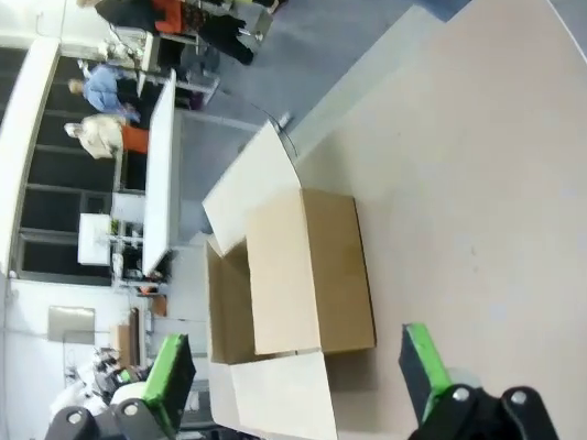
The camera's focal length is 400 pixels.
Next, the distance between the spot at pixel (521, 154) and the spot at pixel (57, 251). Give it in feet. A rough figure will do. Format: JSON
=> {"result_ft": 19}
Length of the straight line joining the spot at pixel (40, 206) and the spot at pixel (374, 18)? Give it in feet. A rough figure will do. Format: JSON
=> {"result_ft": 16}
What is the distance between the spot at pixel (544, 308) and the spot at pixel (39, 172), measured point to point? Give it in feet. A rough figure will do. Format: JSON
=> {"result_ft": 19}
